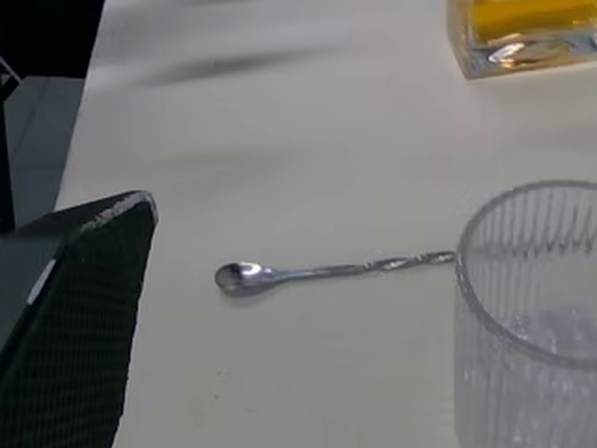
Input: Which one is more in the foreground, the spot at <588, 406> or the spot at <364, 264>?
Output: Of the spot at <588, 406> and the spot at <364, 264>, the shallower in depth is the spot at <588, 406>.
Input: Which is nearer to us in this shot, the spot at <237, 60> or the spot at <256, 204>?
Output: Of the spot at <237, 60> and the spot at <256, 204>, the camera is closer to the spot at <256, 204>.
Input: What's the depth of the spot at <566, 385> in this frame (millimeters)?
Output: From the look of it, the spot at <566, 385> is 193 millimeters from the camera.
